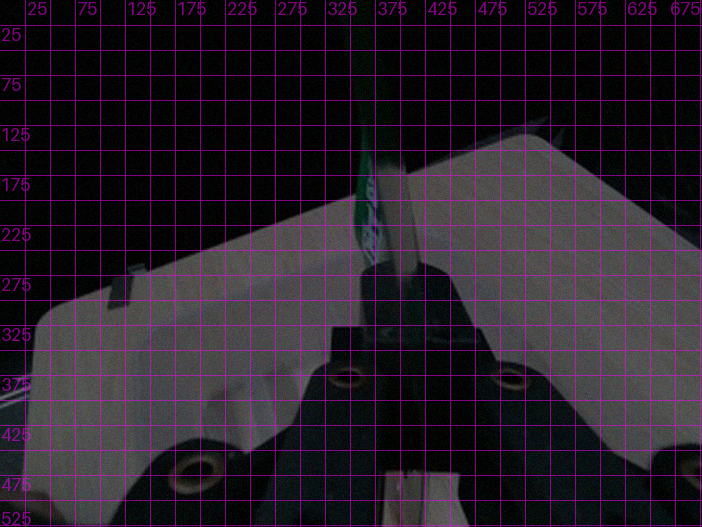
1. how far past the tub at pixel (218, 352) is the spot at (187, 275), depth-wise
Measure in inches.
Roughly 5.1 inches
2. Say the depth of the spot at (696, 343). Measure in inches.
Roughly 14.5 inches
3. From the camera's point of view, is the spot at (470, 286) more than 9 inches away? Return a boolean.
True
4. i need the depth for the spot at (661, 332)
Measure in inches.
Roughly 15.0 inches
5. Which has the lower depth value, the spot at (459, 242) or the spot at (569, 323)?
The spot at (569, 323)
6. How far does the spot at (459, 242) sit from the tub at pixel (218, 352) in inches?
Roughly 10.1 inches
